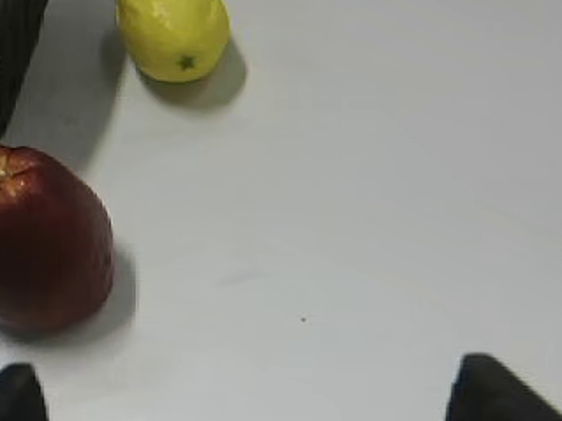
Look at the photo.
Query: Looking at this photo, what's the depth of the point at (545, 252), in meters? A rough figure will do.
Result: 0.42 m
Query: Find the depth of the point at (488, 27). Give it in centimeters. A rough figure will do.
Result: 54 cm
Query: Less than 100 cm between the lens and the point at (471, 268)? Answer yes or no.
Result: Yes
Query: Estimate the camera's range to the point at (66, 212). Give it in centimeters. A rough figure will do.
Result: 37 cm
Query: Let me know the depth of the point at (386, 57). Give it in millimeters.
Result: 528 mm
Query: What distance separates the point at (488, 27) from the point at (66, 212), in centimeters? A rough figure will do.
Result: 30 cm
